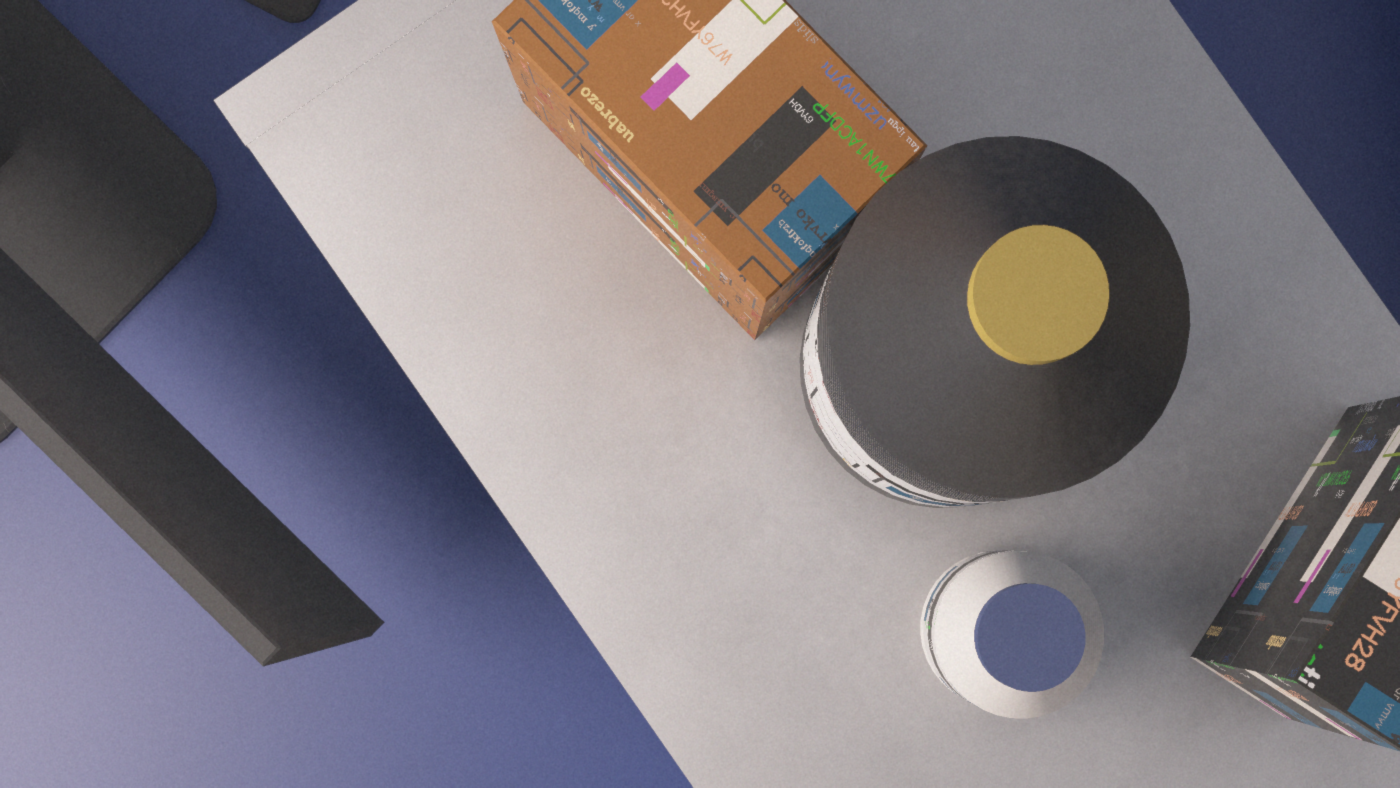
(1) Estimate the distance from the camera to the point at (331, 13). Use millimetres.
Solution: Roughly 1519 mm
(2) what is distance between the box @ (714, 132) and the point at (331, 13)
Use millimetres.
Solution: Roughly 634 mm
(3) At what distance from the camera does the bottle @ (1012, 632) appear (millimetres)?
Solution: Roughly 970 mm
(4) Work out how far the box @ (714, 132) is from the camera's viewpoint. Use millimetres.
Solution: Roughly 914 mm
(5) Find out if the point at (273, 81) is farther than 2000 mm from the camera
Solution: No
